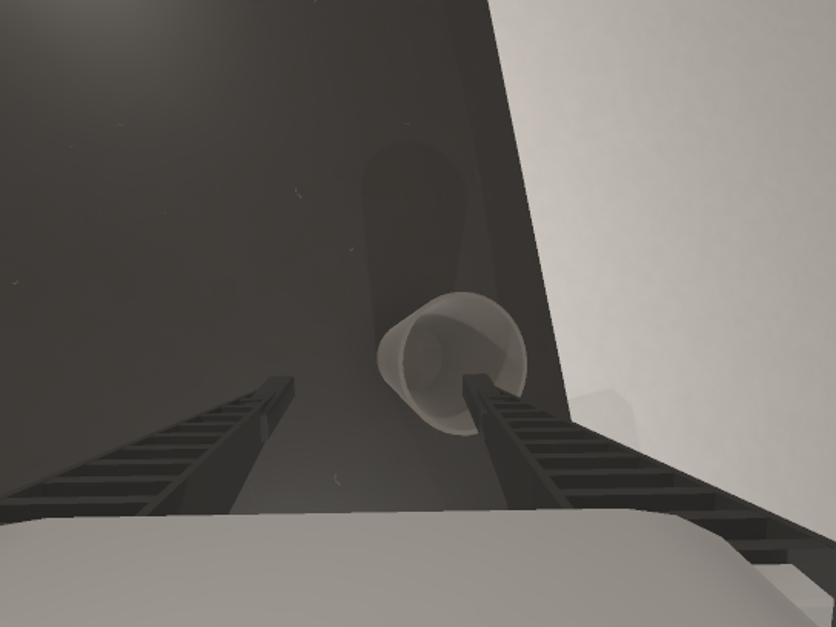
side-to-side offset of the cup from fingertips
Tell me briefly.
0.054 meters to the right.
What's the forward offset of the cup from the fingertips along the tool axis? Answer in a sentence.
That'd be 0.213 meters.
